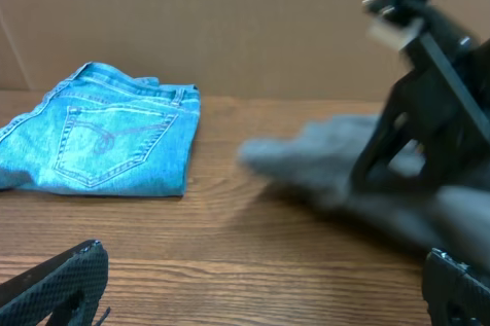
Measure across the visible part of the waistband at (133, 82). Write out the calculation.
Physical size: about 19.5 cm
Endpoints: (78, 69), (199, 98)
Apparent size = sqrt((199 - 78)^2 + (98 - 69)^2) = 124 px
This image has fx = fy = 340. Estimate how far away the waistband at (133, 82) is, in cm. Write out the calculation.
Distance = focal length * physical size / apparent size = 340 * 19.5 / 124 = 53.5 cm
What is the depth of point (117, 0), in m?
0.532
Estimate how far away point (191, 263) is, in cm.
29.7
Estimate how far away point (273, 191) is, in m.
0.387
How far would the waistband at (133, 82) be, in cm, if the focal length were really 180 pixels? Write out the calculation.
Distance = focal length * physical size / apparent size = 180 * 19.5 / 124 = 28.3 cm
